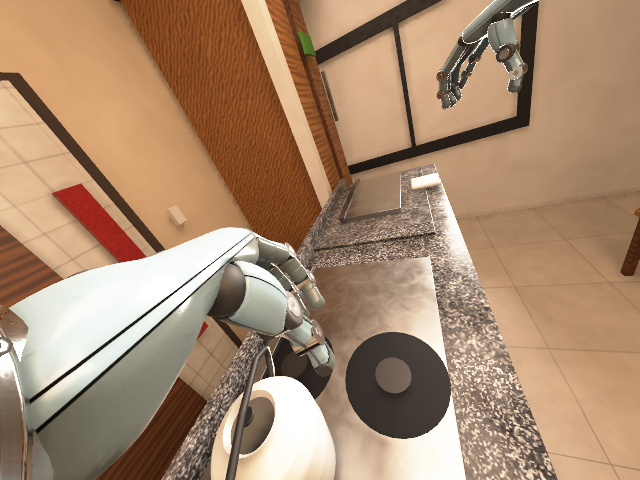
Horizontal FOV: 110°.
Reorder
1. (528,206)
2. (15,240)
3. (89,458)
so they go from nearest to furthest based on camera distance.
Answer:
(89,458), (15,240), (528,206)

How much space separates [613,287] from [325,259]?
6.182 feet

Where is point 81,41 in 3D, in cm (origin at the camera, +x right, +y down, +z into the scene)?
(-144.9, -120.6, 137.5)

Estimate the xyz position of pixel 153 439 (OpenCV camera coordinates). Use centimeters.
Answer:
(-95.0, 113.9, 129.1)

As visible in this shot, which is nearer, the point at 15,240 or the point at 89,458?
the point at 89,458

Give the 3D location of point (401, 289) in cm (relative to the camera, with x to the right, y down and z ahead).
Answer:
(29.4, 17.9, 81.7)

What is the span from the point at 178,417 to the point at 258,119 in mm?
2116

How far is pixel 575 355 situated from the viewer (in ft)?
4.068

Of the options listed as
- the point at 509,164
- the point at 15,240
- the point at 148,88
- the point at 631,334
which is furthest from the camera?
the point at 509,164

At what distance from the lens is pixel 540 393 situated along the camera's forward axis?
116.3cm

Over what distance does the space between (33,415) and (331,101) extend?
237.4 cm

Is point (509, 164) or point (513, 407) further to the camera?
point (509, 164)

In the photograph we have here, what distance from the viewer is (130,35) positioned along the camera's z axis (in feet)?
5.368

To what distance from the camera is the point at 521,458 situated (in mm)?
419

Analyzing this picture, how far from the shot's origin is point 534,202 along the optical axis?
231.6 centimetres

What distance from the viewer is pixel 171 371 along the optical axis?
0.198ft

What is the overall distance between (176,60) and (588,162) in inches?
139.23

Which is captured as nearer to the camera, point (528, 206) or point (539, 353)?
point (539, 353)

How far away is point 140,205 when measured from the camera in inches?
60.53

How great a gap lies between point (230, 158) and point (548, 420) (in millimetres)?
2630

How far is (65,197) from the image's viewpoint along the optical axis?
111.0cm

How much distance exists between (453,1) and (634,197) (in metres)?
2.288

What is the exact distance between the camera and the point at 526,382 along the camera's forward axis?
1.218 meters
